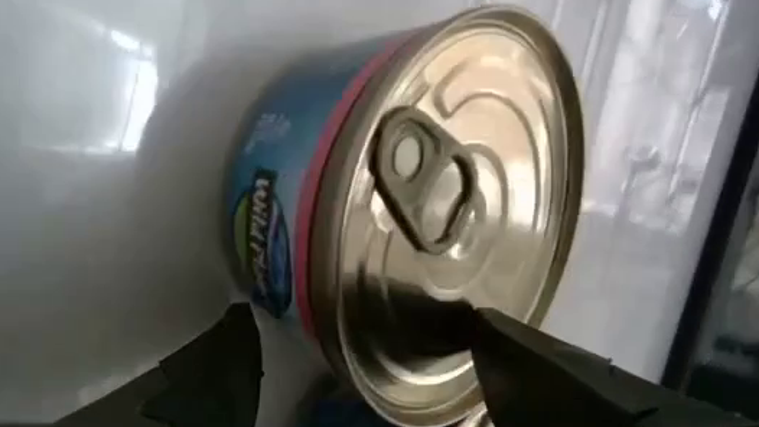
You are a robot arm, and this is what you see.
tool-frame move to the gold-topped tin at [436, 214]:
10 mm to the right, 30 mm up, 11 mm back.
